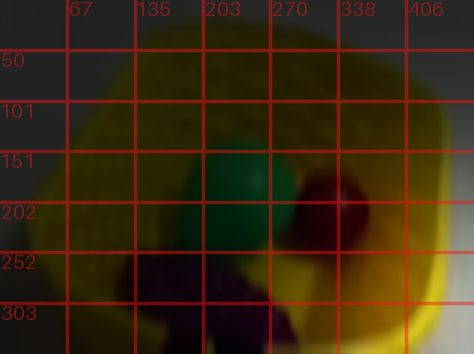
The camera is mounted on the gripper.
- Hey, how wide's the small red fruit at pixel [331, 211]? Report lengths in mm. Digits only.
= 47
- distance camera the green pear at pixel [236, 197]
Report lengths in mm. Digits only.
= 398
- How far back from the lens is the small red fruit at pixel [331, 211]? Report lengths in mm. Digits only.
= 407
